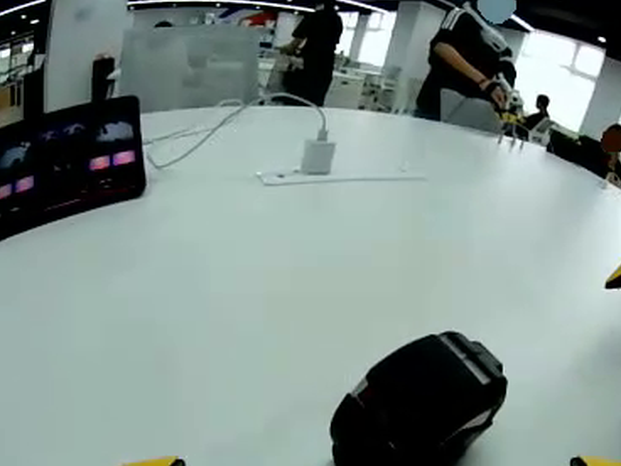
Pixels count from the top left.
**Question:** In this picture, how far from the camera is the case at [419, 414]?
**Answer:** ~12.0 cm.

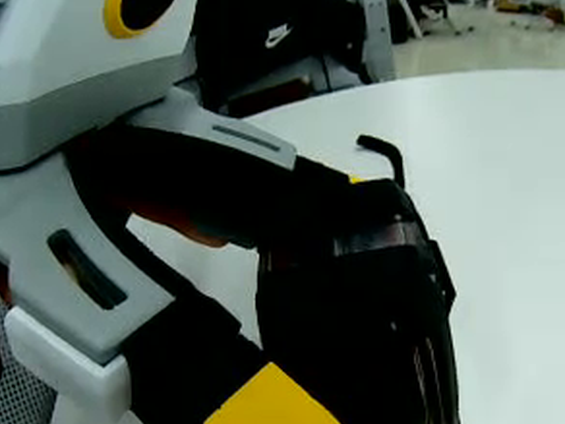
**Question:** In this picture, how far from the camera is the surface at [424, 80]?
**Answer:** ~44.0 cm.

